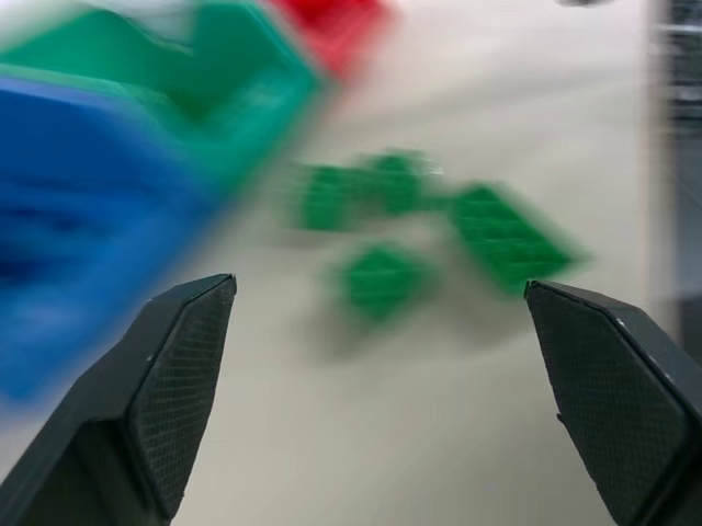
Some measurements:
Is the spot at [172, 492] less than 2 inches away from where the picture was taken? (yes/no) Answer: No.
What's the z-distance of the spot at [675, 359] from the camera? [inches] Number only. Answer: 2.5
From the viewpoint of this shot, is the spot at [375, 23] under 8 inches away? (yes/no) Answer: No.
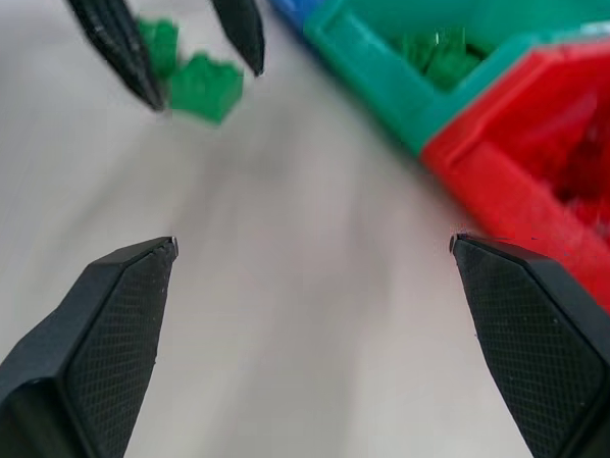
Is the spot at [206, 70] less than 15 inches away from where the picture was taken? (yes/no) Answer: Yes.
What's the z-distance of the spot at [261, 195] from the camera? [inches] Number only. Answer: 7.7
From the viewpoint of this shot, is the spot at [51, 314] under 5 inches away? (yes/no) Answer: Yes.
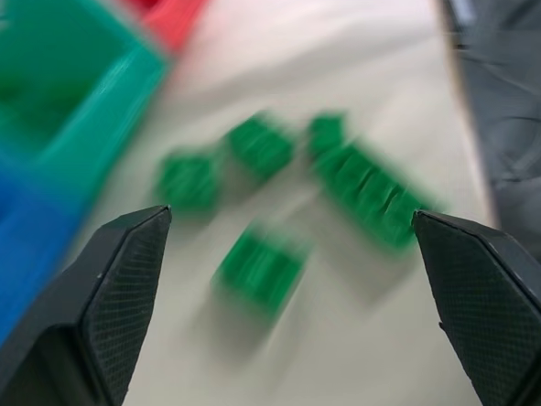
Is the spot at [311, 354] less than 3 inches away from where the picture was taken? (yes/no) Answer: No.
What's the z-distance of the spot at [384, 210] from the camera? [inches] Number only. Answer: 7.3
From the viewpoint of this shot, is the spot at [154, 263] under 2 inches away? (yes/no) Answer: No.
